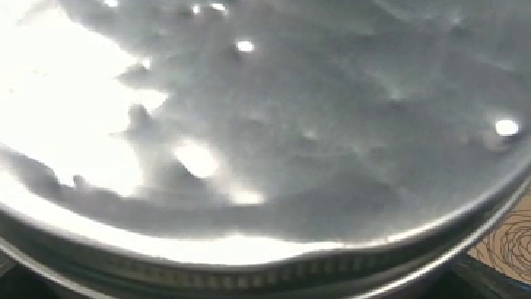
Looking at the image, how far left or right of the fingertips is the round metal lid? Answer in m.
left by 0.004 m
